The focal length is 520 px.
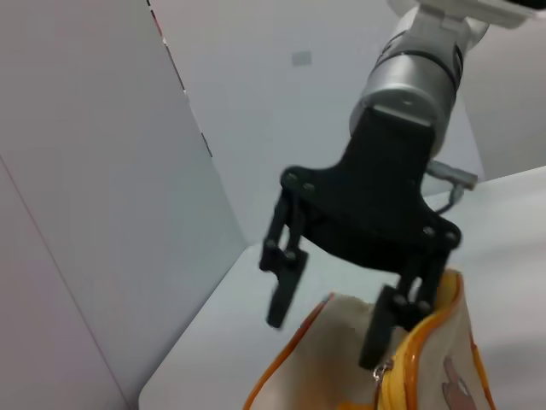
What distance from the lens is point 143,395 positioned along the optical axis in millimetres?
544

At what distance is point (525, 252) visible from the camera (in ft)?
1.734

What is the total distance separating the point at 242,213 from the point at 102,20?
36.8 centimetres

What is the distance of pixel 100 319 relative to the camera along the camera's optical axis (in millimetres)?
539

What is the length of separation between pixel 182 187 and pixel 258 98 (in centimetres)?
18.8

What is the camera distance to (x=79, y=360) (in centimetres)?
50.0

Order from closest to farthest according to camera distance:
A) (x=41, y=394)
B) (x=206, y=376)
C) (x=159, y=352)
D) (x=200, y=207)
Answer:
(x=41, y=394), (x=206, y=376), (x=159, y=352), (x=200, y=207)

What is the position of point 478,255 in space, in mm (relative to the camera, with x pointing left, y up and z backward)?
(-224, -52, -558)

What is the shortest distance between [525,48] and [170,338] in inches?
25.14

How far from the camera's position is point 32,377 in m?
0.448

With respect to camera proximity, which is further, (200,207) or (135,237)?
(200,207)

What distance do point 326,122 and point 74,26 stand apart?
0.377 m

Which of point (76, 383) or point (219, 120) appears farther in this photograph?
point (219, 120)

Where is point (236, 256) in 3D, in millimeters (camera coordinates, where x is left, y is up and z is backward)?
(50, -81, -856)

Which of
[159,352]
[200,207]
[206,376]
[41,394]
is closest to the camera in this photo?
[41,394]

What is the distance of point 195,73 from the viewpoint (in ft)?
2.715

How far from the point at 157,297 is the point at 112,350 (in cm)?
10.4

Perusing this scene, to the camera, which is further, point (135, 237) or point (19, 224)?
point (135, 237)

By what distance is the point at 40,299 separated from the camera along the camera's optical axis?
18.78 inches

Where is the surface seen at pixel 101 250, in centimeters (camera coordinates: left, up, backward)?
(18.0, -4.7, -56.9)

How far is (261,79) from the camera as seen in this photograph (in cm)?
80.8

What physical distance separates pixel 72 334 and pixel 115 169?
21.1 centimetres

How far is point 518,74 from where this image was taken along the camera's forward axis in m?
0.753
